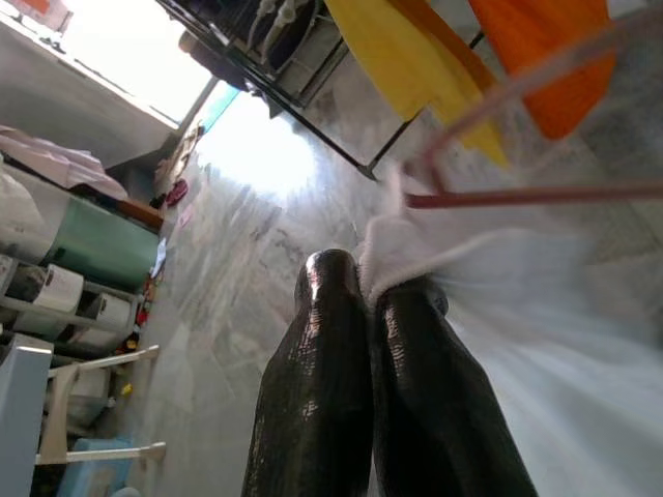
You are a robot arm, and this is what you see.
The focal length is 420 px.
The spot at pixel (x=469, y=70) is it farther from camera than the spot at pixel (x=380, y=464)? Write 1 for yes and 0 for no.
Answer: 1
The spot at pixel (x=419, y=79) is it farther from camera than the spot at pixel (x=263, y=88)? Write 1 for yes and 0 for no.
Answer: 0
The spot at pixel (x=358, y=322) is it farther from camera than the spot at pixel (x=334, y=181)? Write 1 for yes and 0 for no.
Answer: 0
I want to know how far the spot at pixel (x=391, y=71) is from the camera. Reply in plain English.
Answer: The spot at pixel (x=391, y=71) sits about 620 mm away.
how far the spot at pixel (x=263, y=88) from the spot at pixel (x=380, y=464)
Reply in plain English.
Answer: ~1255 mm
